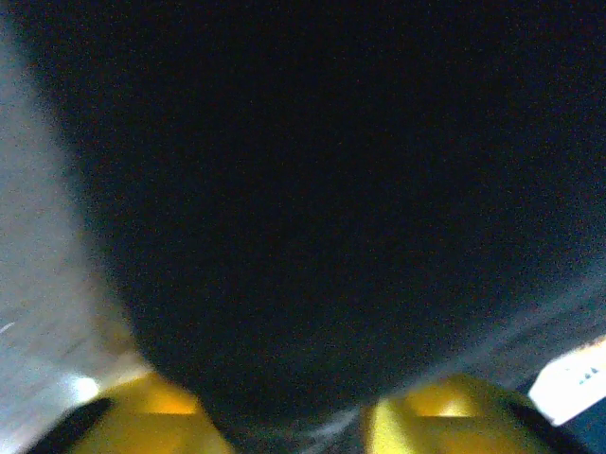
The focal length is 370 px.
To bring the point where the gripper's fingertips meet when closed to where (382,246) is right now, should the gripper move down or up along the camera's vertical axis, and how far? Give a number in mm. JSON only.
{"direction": "up", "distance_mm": 30}

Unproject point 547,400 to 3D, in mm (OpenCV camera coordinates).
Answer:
(247, 176, 367)

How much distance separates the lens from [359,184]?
71 millimetres

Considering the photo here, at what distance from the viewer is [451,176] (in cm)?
7.9

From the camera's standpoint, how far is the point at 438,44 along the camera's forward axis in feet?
0.205

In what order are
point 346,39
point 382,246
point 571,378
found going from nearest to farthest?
point 346,39 < point 382,246 < point 571,378

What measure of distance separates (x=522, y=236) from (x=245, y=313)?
0.240 ft

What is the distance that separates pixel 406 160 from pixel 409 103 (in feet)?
0.037

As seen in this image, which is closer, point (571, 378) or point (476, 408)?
point (476, 408)

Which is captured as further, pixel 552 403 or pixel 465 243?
pixel 552 403

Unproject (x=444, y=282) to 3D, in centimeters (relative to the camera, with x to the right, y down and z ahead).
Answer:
(3.5, 1.4, 9.0)

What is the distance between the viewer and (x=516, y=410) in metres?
0.060

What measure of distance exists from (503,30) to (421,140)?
0.023 metres

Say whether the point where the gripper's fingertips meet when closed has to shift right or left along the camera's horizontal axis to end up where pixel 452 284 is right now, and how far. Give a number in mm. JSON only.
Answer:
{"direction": "right", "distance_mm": 36}

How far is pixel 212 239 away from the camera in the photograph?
62mm

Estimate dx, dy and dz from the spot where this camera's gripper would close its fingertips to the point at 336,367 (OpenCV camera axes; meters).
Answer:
(0.007, -0.001, -0.007)

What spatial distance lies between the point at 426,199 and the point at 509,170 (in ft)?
0.074

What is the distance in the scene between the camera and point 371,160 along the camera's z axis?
2.72 inches

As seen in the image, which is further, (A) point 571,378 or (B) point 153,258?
(A) point 571,378

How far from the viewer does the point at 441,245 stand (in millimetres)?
86

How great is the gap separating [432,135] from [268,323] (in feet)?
0.166

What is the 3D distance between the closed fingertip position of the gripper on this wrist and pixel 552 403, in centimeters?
39.4

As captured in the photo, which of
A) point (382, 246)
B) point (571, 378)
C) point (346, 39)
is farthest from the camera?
point (571, 378)

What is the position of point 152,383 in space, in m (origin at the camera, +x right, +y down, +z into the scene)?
(-0.028, 0.030, 0.069)

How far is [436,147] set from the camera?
2.92 inches

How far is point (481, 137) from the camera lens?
77mm

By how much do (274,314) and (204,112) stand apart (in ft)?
0.143
